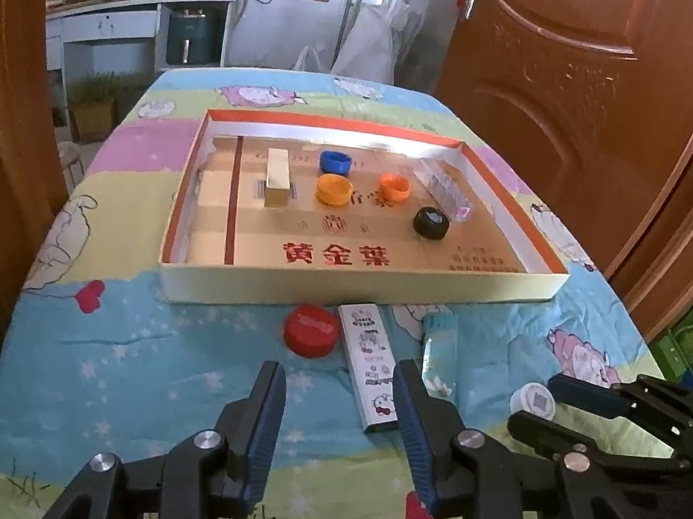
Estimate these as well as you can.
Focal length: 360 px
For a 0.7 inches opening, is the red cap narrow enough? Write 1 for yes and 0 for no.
0
